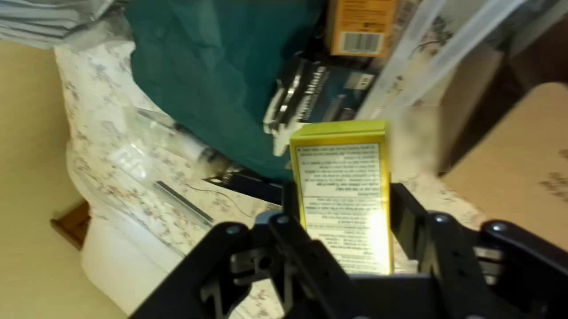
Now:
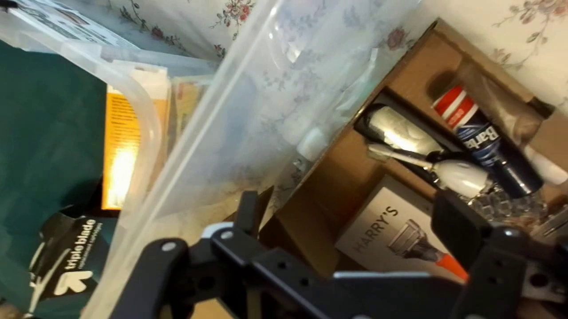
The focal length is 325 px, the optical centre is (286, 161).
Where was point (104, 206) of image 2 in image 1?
[334, 52]
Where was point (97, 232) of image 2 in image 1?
[324, 81]
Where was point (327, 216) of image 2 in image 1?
[546, 70]
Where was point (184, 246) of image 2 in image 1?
on the gripper
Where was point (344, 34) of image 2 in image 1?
out of view
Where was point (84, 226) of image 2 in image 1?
[314, 73]
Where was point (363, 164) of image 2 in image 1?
out of view
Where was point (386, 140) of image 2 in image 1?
out of view
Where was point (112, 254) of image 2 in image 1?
[373, 94]
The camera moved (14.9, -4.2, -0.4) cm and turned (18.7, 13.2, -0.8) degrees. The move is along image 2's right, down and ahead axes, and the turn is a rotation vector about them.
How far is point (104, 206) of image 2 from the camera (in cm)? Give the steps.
In image 1: (334, 52)
Lens distortion: small
With the camera's turn undone = (334, 52) rotated by (-18.7, -13.2, 0.8) degrees = (258, 163)
Disparity in x = 258 - 104 = 154 px
Pixels from centre = 258 - 286 = -28 px
Depth = (focal length * move right - pixels from centre * move ahead) / disparity = (325 * 14.9 - (-28) * (-0.4)) / 154 = (4842.5 - 11.2) / 154 = 4831.3 / 154 = 31.4 cm
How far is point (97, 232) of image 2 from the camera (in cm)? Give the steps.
In image 1: (324, 81)
Lens distortion: small
With the camera's turn undone = (324, 81) rotated by (-18.7, -13.2, 0.8) degrees = (248, 189)
Disparity in x = 248 - 97 = 151 px
Pixels from centre = 248 - 286 = -38 px
Depth = (focal length * move right - pixels from centre * move ahead) / disparity = (325 * 14.9 - (-38) * (-0.4)) / 151 = (4842.5 - 15.2) / 151 = 4827.3 / 151 = 32.0 cm
